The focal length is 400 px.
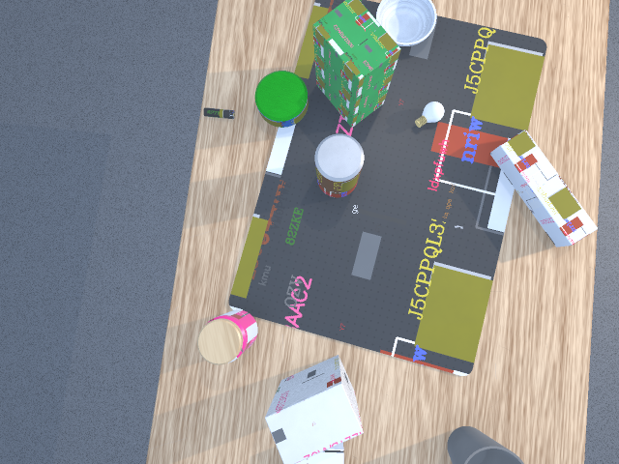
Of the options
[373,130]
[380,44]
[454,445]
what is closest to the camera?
[380,44]

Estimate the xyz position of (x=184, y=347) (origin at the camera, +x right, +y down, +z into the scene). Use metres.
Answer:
(-0.201, 0.185, 0.636)

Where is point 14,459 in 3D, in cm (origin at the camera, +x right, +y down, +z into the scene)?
(-110.0, 84.8, 147.7)

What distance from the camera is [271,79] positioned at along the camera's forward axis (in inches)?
25.01

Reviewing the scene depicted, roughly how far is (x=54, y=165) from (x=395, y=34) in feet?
4.872

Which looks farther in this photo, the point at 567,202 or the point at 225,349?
the point at 567,202

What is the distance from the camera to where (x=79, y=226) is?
155.6 cm

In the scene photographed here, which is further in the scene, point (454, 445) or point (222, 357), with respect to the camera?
point (454, 445)

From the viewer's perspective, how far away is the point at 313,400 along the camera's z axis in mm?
460

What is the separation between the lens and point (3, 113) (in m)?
1.621

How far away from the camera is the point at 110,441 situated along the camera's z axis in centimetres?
146.7

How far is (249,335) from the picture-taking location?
55.6 centimetres

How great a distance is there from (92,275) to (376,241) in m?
1.314

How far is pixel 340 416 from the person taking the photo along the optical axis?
17.98 inches

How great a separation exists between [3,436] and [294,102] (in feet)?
5.628

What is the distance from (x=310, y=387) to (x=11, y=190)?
1.650 m

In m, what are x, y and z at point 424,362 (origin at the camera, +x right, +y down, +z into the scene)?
(0.177, 0.202, 0.613)

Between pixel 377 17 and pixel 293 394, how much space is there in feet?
1.925

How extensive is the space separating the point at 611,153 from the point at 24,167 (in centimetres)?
227.6

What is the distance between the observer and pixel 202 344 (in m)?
0.518

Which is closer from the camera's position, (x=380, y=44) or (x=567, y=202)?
(x=380, y=44)

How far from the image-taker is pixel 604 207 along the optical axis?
1466 millimetres

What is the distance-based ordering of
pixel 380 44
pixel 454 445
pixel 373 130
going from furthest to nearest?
1. pixel 373 130
2. pixel 454 445
3. pixel 380 44
